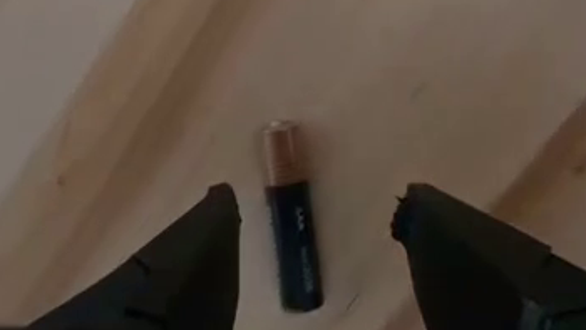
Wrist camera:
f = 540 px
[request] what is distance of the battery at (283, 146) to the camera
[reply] Roughly 12.5 centimeters from the viewpoint.
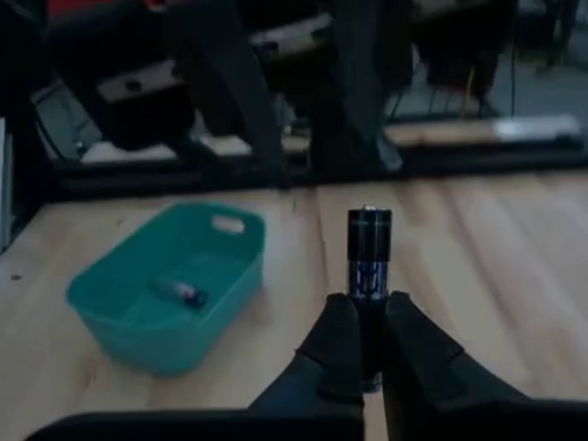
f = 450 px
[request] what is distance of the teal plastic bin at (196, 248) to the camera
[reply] Roughly 43.4 centimeters from the viewpoint.
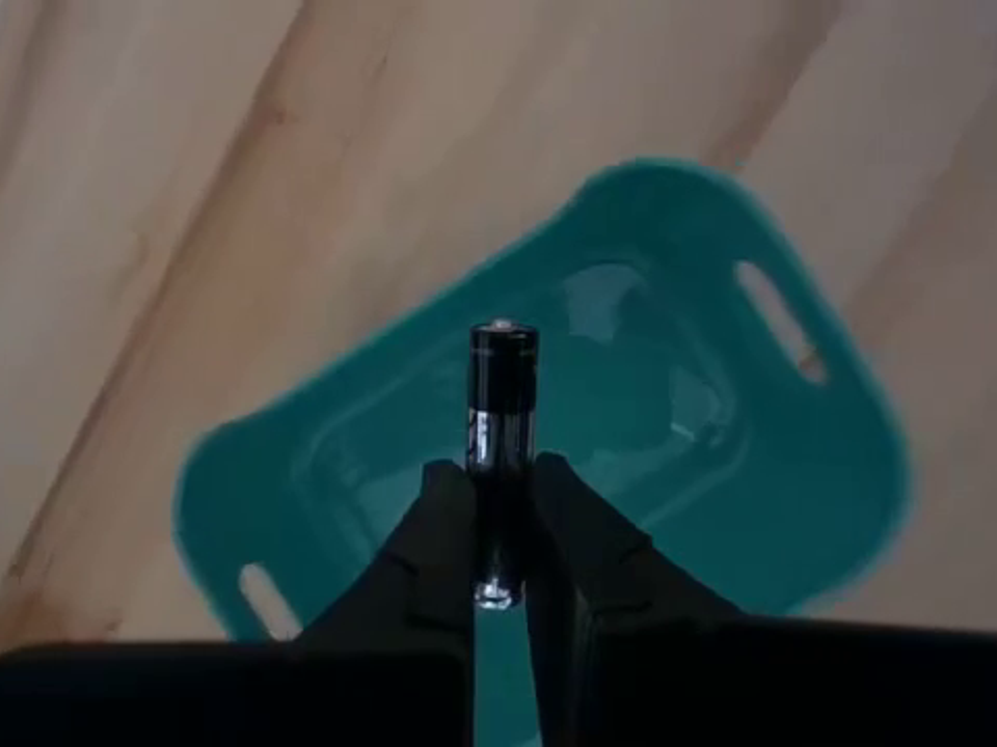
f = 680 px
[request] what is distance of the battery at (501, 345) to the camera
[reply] Roughly 9.5 centimeters from the viewpoint.
